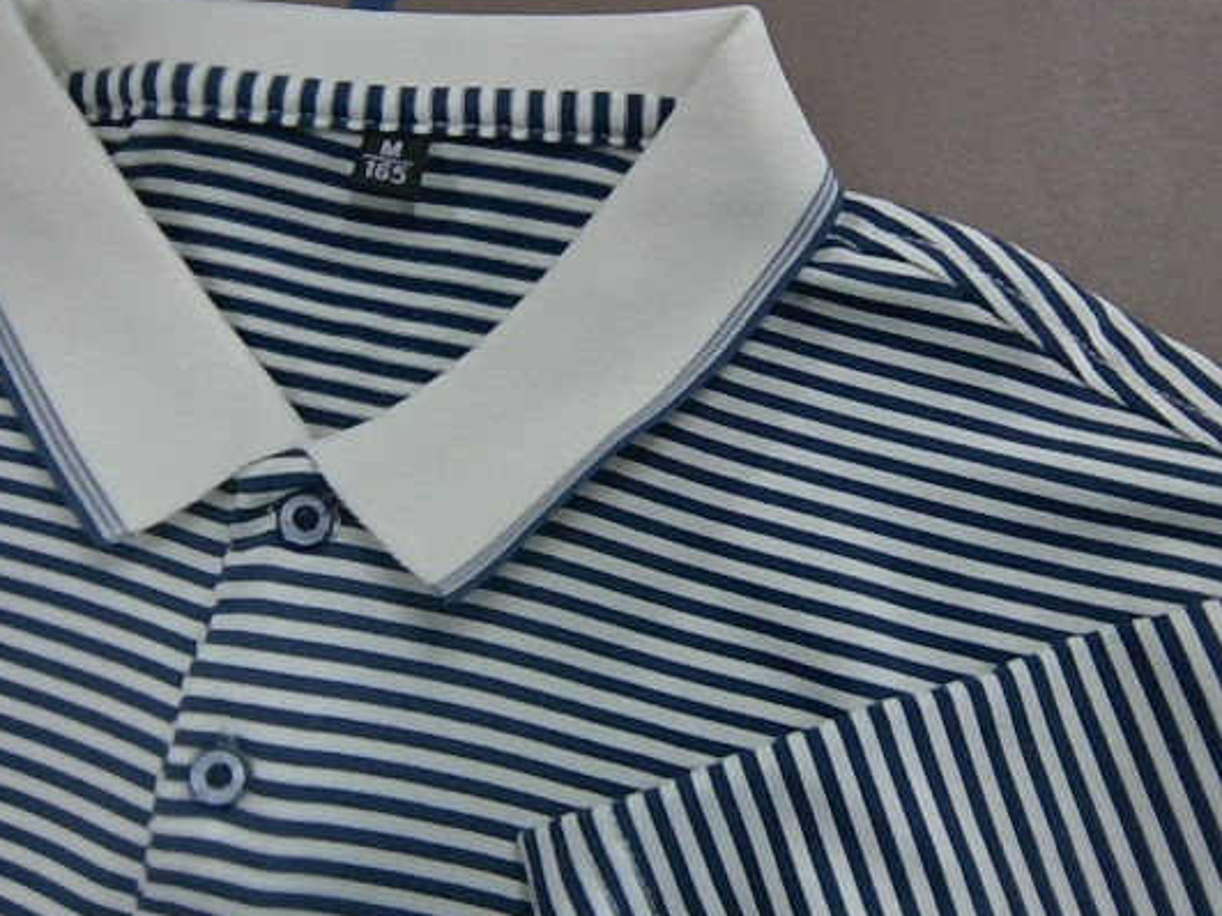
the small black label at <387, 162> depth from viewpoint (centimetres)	22
